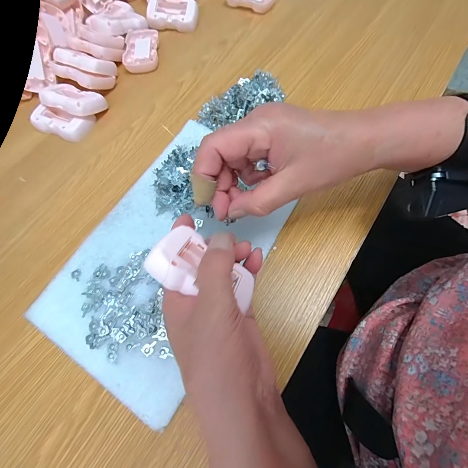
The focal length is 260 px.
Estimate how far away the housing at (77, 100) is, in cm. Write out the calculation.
Endpoints: (41, 90), (105, 110)
Physical size ≈ 9.7 cm
Size in pixels = √((105 - 41)² + (110 - 90)²) = 67 px
Depth = focal length × physical size / size in pixels = 260 × 9.7 / 67 = 37.6 cm
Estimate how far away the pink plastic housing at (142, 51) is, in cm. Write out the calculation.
Endpoints: (140, 29), (140, 73)
Physical size ≈ 7.2 cm
Size in pixels = 73 - 29 = 44 px
Depth = focal length × physical size / size in pixels = 260 × 7.2 / 44 = 42.5 cm
